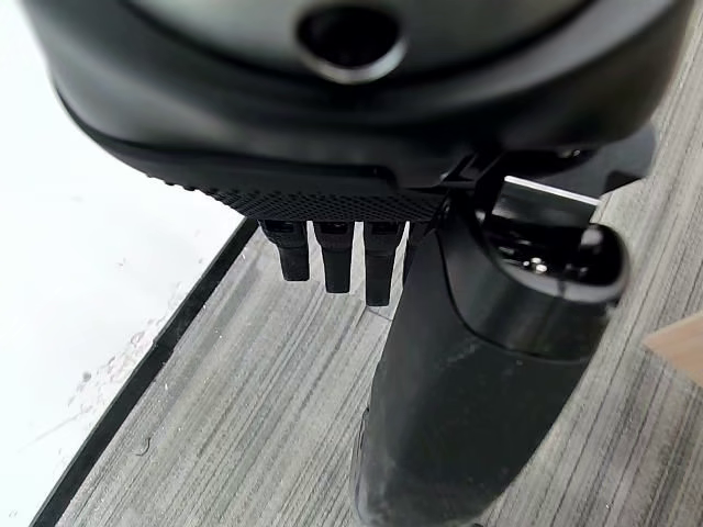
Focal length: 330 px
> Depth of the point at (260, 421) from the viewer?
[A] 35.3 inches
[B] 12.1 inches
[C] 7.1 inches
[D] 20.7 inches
D
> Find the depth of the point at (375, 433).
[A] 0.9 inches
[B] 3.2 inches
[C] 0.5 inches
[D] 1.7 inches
B
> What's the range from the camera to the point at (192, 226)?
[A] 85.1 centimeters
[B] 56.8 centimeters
B
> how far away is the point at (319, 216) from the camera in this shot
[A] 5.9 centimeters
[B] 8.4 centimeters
B
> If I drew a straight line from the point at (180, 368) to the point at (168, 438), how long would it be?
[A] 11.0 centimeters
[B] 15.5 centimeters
A
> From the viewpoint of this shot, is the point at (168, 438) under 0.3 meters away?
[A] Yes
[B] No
B
